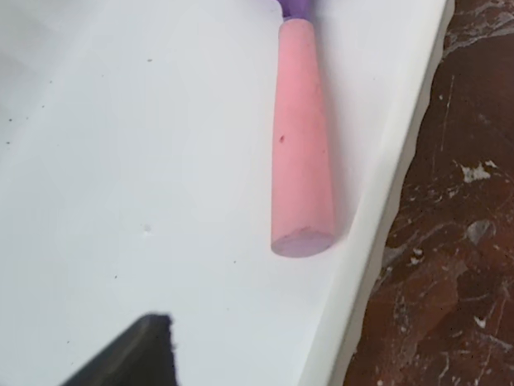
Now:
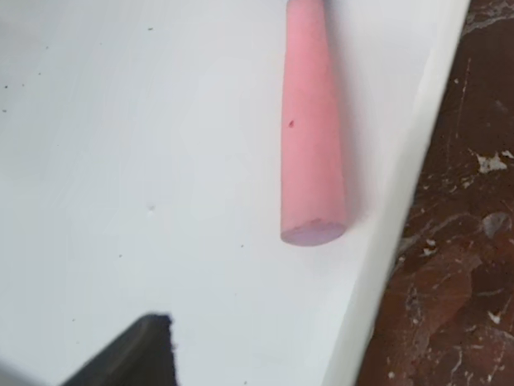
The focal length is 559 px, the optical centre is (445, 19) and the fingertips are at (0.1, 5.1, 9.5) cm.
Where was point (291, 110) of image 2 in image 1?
[282, 127]
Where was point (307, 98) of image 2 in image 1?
[297, 114]
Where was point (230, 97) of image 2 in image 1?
[225, 120]
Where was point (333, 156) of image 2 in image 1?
[322, 169]
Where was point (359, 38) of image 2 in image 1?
[347, 59]
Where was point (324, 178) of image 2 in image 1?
[312, 189]
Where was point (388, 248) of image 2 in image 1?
[375, 257]
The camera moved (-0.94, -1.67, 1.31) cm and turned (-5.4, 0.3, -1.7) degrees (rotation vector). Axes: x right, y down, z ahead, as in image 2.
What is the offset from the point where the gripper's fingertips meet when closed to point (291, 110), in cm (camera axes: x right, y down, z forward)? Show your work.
Match in image 1: (282, 127)
Lens distortion: small
Corrected for the turn = (282, 127) rotated by (5.4, -0.3, 1.7) degrees = (279, 68)
Shift in y = 68 - 110 = -42 px
Pixels from centre = 68 - 19 = 49 px
Depth = (focal length * move down - pixels from centre * move ahead) / shift = (559 * (-1.67) - 49 * 1.31) / (-42) = (-933.53 - 64.19) / (-42) = -997.72 / (-42) = 23.8 cm
Right of the camera ~ -6.5 cm
Down from the camera ~ 3.6 cm
Offset = (right, down, depth) - fingertips = (-6.5, 3.6, 23.8) - (0.1, 5.1, 9.5) = (-6.6, -1.5, 14.3) cm
Between the fingers? no
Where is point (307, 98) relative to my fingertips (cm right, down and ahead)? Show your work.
Match in image 1: (297, 114)
Lens distortion: small
Corrected for the turn = (297, 114) rotated by (5.4, -0.3, 1.7) degrees = (294, 56)
Shift in y = 56 - 98 = -42 px
Pixels from centre = 56 - 19 = 37 px
Depth = (focal length * move down - pixels from centre * move ahead) / shift = (559 * (-1.67) - 37 * 1.31) / (-42) = (-933.53 - 48.47) / (-42) = -982 / (-42) = 23.4 cm
Right of the camera ~ -5.8 cm
Down from the camera ~ 3.1 cm
Offset = (right, down, depth) - fingertips = (-5.8, 3.1, 23.4) - (0.1, 5.1, 9.5) = (-5.9, -2.0, 13.9) cm
Between the fingers? no
